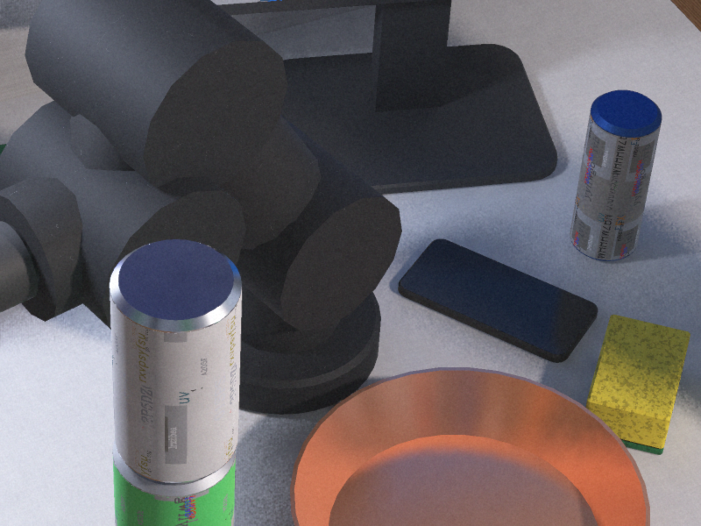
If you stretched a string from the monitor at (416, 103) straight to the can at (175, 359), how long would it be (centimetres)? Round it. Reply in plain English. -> The monitor at (416, 103) and the can at (175, 359) sit about 74 cm from each other.
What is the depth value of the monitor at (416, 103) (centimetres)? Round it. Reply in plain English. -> Looking through the camera, the monitor at (416, 103) is about 179 cm away.
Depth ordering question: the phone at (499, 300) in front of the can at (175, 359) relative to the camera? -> No.
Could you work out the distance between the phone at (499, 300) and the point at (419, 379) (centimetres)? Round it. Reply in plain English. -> The distance separating the phone at (499, 300) and the point at (419, 379) is roughly 14 cm.
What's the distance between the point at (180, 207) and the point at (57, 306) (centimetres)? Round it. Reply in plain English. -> Taking depth into account, the point at (180, 207) and the point at (57, 306) are 10 cm apart.
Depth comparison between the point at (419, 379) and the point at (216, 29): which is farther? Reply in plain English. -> Ranking the point at (419, 379) and the point at (216, 29) by depth, the farther comes out as the point at (419, 379).
